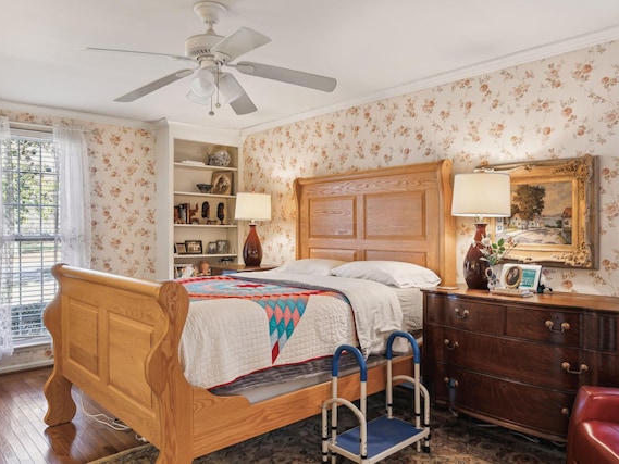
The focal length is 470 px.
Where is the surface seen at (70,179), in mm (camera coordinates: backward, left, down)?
(-4549, 2333, -509)

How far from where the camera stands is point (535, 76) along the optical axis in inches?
122

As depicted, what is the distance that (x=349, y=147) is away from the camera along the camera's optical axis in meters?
4.33

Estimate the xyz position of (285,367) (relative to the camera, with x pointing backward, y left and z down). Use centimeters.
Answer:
(-244, 13, 71)

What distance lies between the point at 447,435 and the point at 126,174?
13.2ft

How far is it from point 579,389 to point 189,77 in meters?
3.19

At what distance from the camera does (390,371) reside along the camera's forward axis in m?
2.85

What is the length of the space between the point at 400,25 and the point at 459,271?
1.80m

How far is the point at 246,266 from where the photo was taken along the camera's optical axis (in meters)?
4.89

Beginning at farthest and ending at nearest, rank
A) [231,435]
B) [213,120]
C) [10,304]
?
[213,120], [10,304], [231,435]

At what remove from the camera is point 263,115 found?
487 centimetres

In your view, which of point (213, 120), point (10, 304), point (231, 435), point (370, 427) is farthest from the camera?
point (213, 120)

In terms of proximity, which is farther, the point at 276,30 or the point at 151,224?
the point at 151,224

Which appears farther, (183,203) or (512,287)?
(183,203)

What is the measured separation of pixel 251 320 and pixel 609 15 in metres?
2.53

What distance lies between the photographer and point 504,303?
8.62 feet

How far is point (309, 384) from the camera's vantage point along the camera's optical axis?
258 centimetres

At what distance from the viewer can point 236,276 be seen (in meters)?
3.78

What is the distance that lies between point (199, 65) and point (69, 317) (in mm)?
1787

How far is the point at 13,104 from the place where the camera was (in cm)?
433

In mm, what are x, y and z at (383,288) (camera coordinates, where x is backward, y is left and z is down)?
(-3061, -483, 370)

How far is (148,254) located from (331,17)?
11.6 feet

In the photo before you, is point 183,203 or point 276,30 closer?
point 276,30
